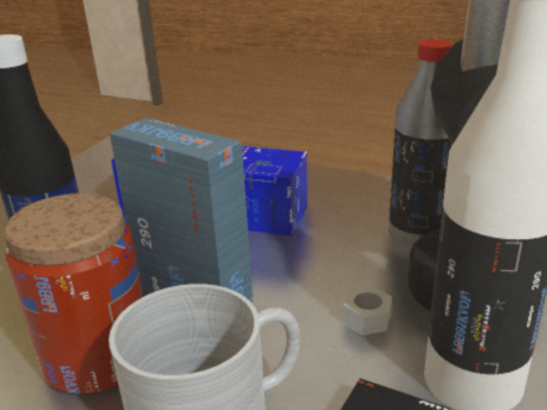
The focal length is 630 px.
For this image, determine the depth of the bottle located at 504,207. (in inches) Just the number.
14.2

I need to know which of point 509,400 and the nut located at 367,318 is farther from the camera.
nut located at 367,318

Give an estimate of the distance between the bottle located at 504,207 and the mug located at 200,409. (in inches) Just the number.
8.4

How far away does the mug located at 200,409 sit from the point where this was shot in inches? Just the number.
14.3

